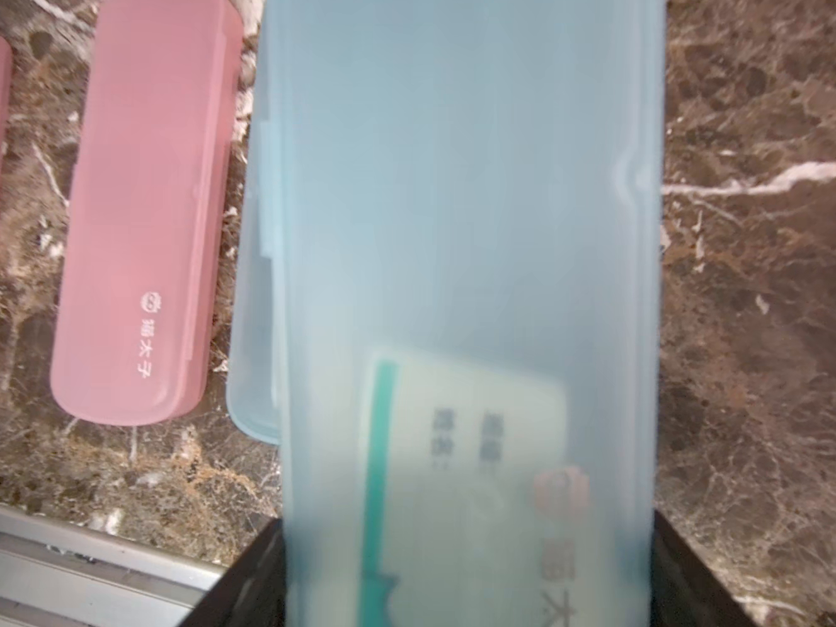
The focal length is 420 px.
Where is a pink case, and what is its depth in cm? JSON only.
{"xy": [148, 183], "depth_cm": 21.2}
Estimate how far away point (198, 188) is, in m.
0.210
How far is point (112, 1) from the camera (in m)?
0.226
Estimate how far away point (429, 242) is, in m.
0.073
